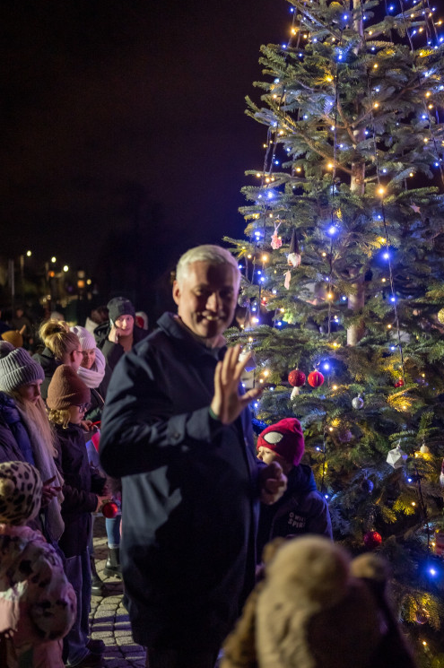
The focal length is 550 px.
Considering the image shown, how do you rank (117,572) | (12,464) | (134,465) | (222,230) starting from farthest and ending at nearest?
(222,230) > (117,572) > (12,464) > (134,465)

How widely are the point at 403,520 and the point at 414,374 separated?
4.76 ft

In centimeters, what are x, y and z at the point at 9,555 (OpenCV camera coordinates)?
(-89, 93, 233)

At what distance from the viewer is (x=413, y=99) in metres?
5.70

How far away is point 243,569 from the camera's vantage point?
2079mm

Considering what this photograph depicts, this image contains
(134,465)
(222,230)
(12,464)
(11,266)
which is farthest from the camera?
(11,266)

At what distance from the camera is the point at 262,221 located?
20.0 feet

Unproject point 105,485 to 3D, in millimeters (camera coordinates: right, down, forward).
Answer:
(-861, 1119, 4085)

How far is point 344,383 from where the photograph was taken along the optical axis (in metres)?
5.57

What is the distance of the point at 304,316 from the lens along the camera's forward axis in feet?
19.9

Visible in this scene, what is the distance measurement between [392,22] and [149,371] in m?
5.45

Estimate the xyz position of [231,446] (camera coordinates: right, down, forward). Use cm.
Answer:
(4, 42, 206)

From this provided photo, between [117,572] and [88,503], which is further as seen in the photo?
[117,572]

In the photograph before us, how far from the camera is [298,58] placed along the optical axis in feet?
20.2

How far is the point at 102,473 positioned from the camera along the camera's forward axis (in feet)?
13.8

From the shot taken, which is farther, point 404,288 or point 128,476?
point 404,288

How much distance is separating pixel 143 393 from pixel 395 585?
352 cm

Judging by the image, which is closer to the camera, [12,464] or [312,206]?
[12,464]

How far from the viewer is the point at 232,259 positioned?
7.08 feet

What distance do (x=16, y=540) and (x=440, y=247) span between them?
5.12m

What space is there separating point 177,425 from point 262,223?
4.58 metres

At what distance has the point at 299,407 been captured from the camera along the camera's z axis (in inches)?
203

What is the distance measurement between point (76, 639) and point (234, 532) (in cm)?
266
